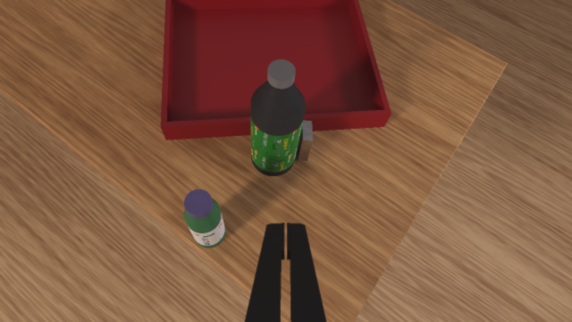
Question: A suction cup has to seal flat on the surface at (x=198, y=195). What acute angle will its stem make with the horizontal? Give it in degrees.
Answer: 90

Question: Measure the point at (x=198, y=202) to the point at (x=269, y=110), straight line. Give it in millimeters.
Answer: 131

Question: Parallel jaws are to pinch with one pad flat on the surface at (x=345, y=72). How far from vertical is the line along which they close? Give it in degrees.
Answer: 0

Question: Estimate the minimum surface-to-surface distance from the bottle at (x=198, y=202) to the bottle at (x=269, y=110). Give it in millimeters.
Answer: 95

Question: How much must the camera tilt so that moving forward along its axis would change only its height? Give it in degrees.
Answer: 27

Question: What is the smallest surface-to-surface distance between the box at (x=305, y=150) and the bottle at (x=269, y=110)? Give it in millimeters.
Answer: 4

